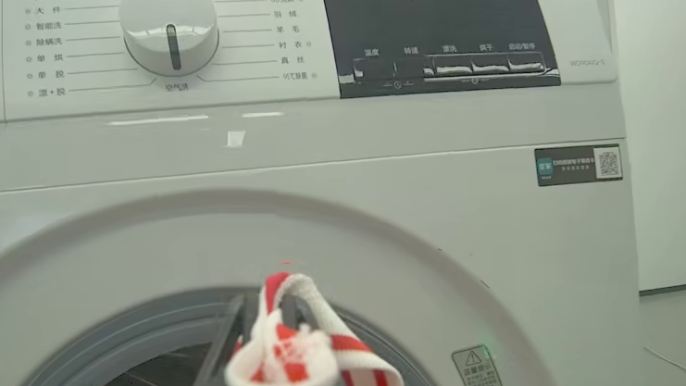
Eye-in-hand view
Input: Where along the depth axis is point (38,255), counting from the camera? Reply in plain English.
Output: Point (38,255) appears at a camera distance of 22.4 cm.
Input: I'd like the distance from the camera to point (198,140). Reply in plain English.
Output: The camera sees point (198,140) at a depth of 24.5 cm.
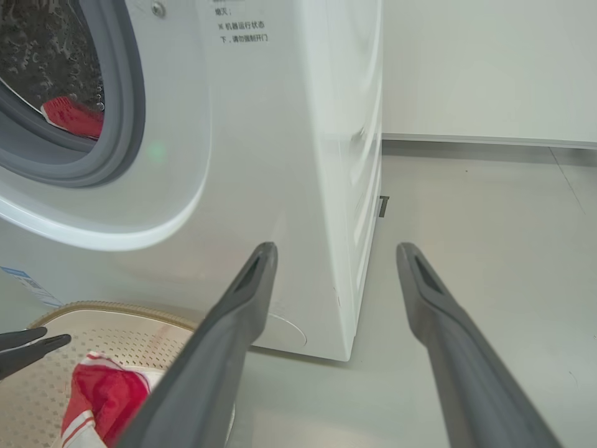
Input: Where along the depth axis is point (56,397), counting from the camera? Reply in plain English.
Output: Point (56,397) appears at a camera distance of 41.6 cm.
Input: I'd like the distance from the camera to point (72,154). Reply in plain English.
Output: The camera sees point (72,154) at a depth of 34.8 cm.
